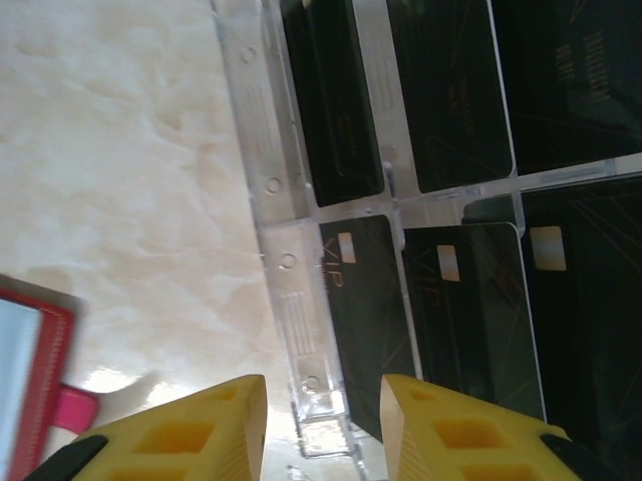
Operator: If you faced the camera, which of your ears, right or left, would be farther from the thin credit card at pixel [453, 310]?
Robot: right
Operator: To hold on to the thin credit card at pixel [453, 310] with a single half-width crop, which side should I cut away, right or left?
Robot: left
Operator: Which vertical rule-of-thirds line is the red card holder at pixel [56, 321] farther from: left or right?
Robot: right
